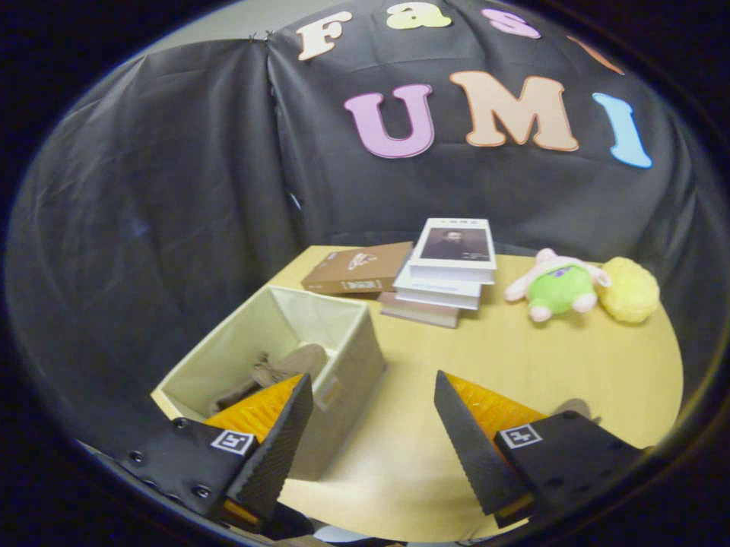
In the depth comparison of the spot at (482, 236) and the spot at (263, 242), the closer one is the spot at (482, 236).
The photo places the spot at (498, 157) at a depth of 594 mm.
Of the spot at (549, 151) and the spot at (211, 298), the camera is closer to the spot at (549, 151).
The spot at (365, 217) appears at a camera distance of 945 mm.
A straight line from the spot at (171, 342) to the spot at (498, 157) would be 1221 mm long.
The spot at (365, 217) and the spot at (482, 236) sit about 516 mm from each other.
